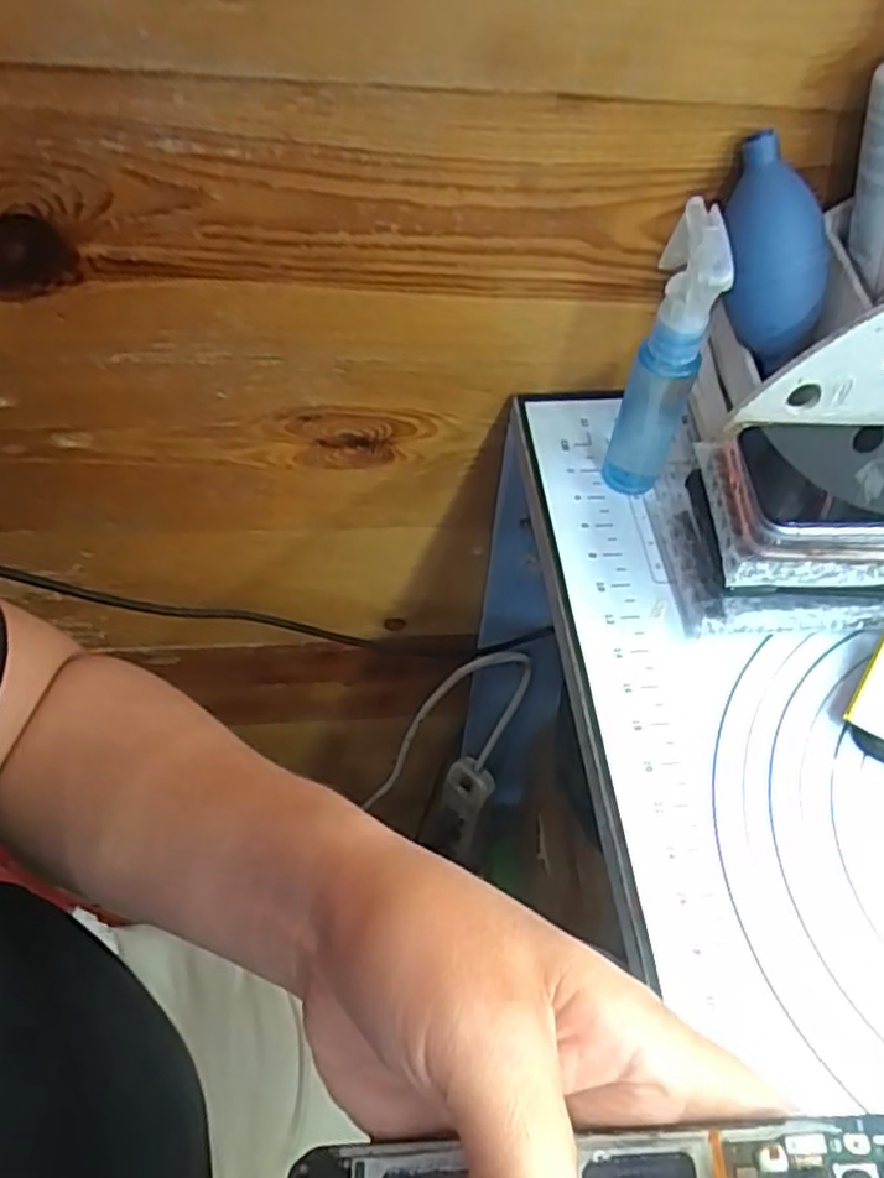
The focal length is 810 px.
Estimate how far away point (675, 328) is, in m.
0.37
